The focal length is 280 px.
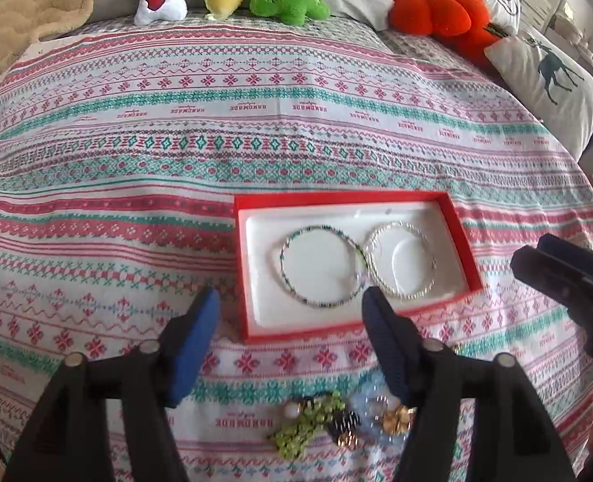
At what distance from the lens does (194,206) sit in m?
0.218

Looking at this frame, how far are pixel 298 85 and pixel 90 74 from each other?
0.984ft

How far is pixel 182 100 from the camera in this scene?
27.5cm

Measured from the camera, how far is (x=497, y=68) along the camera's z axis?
0.486 metres

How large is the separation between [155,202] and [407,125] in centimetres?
31.6

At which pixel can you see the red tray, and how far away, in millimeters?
[461,245], 200 millimeters

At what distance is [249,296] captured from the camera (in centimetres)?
16.3

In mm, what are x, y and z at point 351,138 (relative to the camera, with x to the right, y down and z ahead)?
(62, -113, 286)

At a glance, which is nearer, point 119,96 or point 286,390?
point 286,390

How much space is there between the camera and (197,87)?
280 mm

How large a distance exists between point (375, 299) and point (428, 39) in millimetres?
805

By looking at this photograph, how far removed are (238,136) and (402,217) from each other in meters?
0.168

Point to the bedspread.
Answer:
[131, 192]

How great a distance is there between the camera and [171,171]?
22.0 centimetres

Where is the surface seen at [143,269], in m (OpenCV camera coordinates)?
(-0.116, 0.023, 0.186)

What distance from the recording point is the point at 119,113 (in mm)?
256

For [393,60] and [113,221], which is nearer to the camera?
[113,221]

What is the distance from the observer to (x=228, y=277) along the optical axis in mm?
209

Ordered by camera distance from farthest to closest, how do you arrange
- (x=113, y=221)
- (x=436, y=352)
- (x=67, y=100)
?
(x=67, y=100)
(x=113, y=221)
(x=436, y=352)
